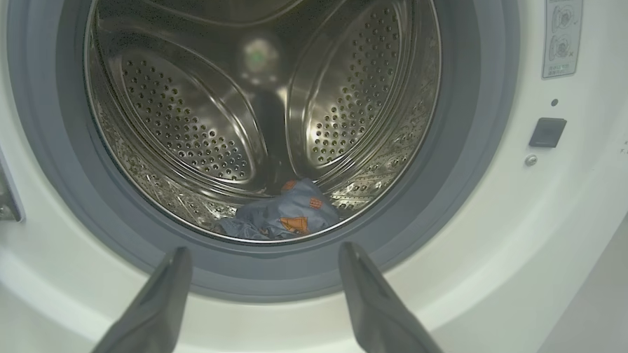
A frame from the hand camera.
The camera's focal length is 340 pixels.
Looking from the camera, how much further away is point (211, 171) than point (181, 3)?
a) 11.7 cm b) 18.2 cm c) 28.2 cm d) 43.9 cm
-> a
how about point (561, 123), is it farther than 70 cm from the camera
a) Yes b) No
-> b
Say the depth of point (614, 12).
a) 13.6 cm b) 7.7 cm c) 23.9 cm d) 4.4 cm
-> c
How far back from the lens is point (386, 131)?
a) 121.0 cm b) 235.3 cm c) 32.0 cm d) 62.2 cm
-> d
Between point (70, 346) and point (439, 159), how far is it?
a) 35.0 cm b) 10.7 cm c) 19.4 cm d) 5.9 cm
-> a
